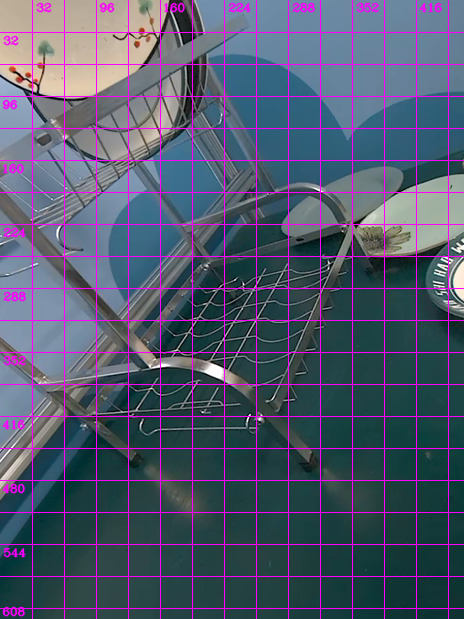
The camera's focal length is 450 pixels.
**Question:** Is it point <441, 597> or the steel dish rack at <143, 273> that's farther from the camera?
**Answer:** The steel dish rack at <143, 273>

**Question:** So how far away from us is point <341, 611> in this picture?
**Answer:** 28.4 cm

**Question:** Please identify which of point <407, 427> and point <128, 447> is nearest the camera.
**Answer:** Point <407, 427>

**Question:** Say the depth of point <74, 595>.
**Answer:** 40.5 cm

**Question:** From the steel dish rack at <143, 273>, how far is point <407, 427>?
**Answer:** 51.8 cm

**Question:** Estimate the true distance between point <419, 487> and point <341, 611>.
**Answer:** 10.2 cm

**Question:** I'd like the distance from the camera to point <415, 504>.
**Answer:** 31.7 cm

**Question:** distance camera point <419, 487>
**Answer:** 32.5 cm

